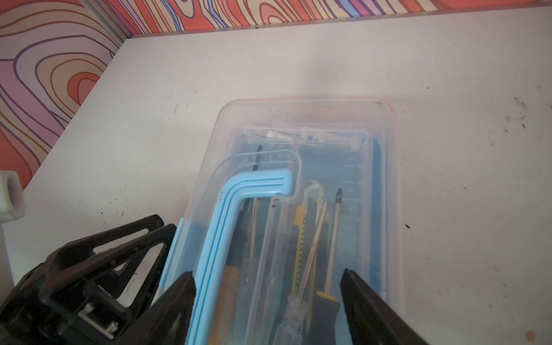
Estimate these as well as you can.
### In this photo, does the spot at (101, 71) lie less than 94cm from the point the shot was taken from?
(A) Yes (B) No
A

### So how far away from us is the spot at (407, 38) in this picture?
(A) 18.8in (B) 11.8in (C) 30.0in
B

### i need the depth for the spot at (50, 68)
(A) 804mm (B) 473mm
B

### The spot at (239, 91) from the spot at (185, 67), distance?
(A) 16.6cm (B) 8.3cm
A

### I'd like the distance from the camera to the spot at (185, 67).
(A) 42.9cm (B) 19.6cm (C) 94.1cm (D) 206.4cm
A

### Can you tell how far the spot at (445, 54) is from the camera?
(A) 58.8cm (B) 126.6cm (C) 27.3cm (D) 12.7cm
C

